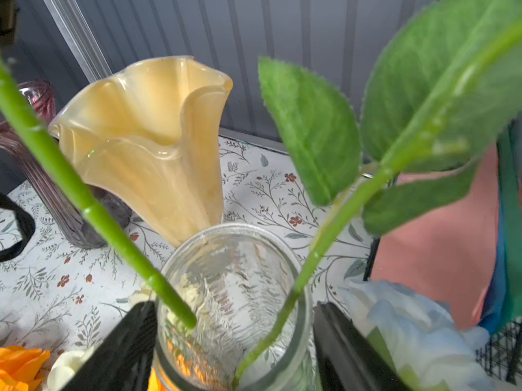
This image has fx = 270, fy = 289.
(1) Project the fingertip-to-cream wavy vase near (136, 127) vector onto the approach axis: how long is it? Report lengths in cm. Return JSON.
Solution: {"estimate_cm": 19.4}
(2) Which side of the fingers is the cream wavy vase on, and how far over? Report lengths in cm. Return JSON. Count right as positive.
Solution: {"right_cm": -10.2}
